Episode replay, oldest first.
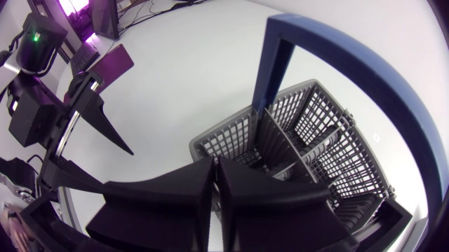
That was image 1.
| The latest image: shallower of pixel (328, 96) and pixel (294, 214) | pixel (294, 214) |
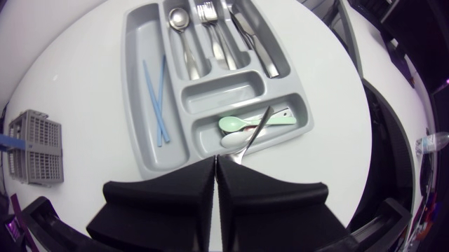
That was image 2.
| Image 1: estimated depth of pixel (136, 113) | 313 millimeters |
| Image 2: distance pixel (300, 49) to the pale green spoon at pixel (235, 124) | 246 millimeters |
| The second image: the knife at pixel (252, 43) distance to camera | 298 millimeters |
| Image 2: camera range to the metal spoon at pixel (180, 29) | 296 millimeters |
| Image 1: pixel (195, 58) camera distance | 373 millimeters |
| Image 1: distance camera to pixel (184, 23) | 499 millimeters |
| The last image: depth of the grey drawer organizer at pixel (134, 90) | 245 millimeters |
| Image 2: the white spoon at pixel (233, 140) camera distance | 241 millimeters |
